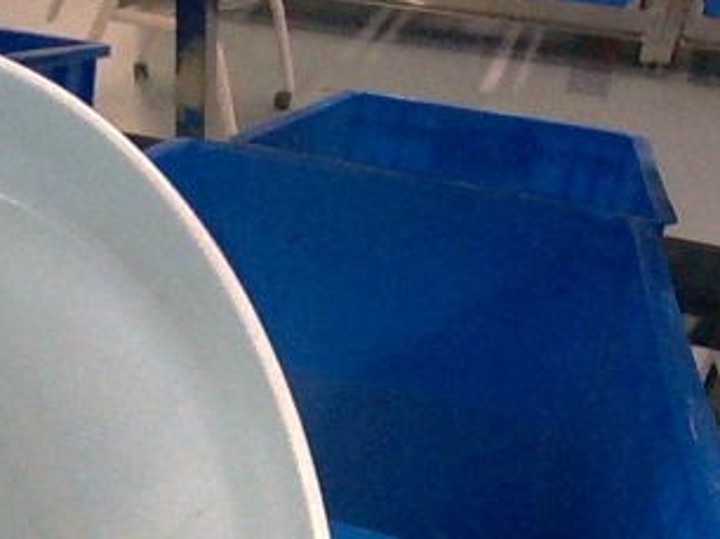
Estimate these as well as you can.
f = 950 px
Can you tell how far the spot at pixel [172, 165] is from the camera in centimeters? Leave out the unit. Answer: 67.0
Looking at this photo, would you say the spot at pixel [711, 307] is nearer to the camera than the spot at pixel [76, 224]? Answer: No.
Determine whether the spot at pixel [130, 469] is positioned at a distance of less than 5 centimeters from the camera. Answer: No.
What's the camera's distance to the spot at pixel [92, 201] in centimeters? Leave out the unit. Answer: 11.8
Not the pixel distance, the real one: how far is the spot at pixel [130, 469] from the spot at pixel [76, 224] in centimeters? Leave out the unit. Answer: 3.3
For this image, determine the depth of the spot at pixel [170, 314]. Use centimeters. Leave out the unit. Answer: 11.4
